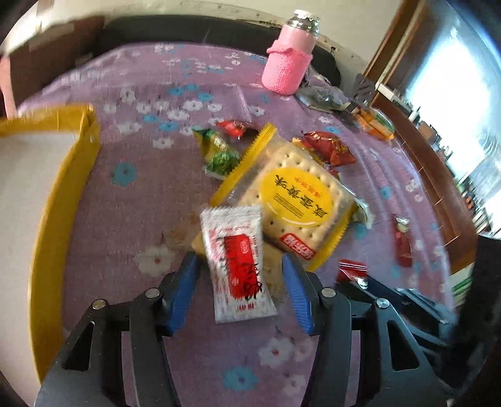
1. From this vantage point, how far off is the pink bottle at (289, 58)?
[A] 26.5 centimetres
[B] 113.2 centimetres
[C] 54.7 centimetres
[A]
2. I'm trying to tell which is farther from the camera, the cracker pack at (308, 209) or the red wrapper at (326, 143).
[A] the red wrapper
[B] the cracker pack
[A]
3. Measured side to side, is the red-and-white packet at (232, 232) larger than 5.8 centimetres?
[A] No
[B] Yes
[A]
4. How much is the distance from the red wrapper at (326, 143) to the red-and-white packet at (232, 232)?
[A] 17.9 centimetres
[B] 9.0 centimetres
[A]
